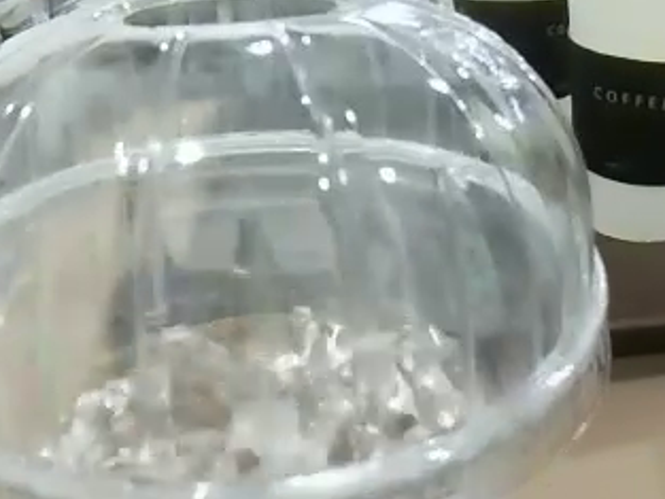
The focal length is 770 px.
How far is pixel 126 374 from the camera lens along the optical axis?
0.258 ft

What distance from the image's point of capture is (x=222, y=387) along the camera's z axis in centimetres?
7.8

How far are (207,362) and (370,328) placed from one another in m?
0.017

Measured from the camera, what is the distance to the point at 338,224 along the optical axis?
0.081m

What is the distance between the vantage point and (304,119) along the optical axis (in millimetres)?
83

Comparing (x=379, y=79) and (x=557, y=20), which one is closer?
(x=379, y=79)

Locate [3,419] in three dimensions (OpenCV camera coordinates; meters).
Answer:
(-0.037, 0.019, 0.079)

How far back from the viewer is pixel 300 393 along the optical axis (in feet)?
0.256

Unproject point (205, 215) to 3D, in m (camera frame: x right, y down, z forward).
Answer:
(-0.013, -0.004, 0.080)

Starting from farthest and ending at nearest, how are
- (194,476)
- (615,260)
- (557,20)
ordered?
1. (557,20)
2. (615,260)
3. (194,476)

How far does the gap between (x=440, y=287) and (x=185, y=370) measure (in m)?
0.028

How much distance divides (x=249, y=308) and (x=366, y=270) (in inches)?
0.51

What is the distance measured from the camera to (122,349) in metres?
0.079

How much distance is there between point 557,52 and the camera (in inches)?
15.97

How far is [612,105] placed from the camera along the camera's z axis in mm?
323

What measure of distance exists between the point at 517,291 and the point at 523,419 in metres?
0.014

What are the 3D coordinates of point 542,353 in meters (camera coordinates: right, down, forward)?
(0.024, 0.012, 0.084)

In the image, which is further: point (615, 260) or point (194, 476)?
point (615, 260)

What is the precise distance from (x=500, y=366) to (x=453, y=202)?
19mm

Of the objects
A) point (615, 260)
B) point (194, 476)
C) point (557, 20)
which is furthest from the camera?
point (557, 20)

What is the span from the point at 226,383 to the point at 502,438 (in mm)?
30

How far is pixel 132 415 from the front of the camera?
3.06 inches

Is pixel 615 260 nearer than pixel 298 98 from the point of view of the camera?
No
